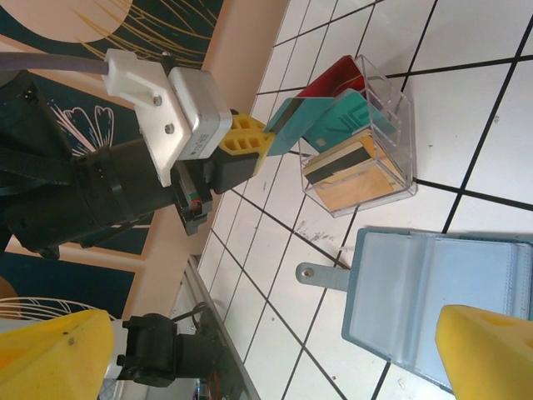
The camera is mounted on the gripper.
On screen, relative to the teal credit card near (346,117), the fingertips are lower.
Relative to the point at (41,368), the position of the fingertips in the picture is higher.
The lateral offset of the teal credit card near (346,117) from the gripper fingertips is 7.1 centimetres to the right.
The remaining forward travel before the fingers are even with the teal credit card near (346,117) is 23.7 centimetres.
